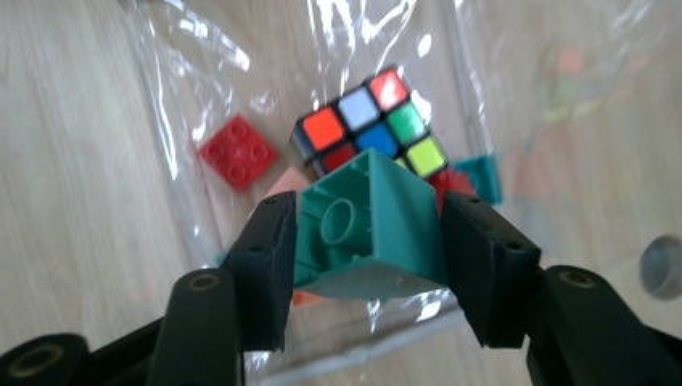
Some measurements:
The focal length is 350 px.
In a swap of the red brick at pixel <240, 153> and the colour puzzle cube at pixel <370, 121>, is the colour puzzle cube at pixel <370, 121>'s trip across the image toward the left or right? Left
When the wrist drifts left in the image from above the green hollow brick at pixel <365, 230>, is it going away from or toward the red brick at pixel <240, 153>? Toward
